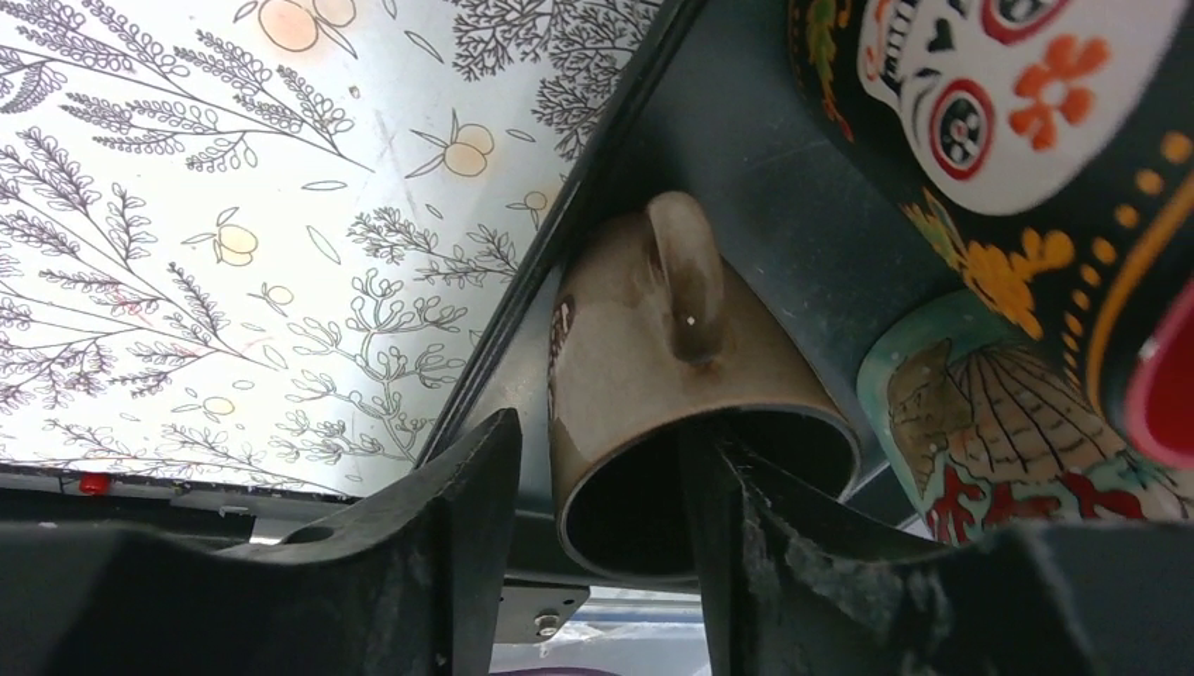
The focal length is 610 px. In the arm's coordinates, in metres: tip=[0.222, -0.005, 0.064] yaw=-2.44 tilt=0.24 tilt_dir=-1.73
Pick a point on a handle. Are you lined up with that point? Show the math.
Handle: at (686, 245)
Going straight down, the gripper lands at: (567, 286)
Error right in the picture: about 0.014 m
Error up in the picture: about 0.056 m
Picture right, in the arm's axes = (cos(yaw), sin(yaw)) = (cos(-2.44), sin(-2.44)) = (-0.764, -0.645)
Picture up, in the arm's axes = (-sin(yaw), cos(yaw)) = (0.645, -0.764)
Move = error right * picture right + error up * picture up = 0.014 * (-0.764, -0.645) + 0.056 * (0.645, -0.764) = (0.025, -0.052) m
New position = tip + move = (0.222, -0.005) + (0.025, -0.052) = (0.247, -0.057) m
Distance to move = sqrt(0.025^2 + (-0.052)^2) = 0.058 m
Lined up (within 0.02 m)? 0.058 >= 0.02, so no
